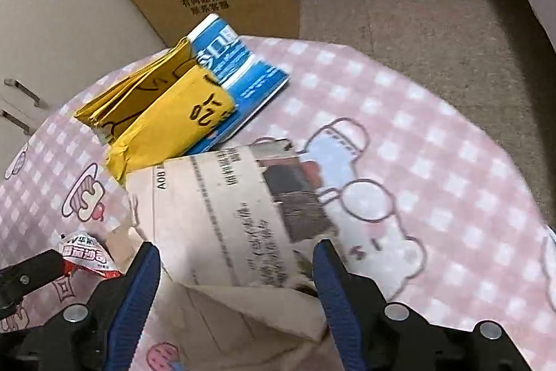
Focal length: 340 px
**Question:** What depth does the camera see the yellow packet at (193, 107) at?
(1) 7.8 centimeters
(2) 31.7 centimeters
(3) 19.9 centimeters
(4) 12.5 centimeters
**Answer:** 3

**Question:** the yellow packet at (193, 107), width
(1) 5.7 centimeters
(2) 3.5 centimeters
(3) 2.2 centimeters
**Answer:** 2

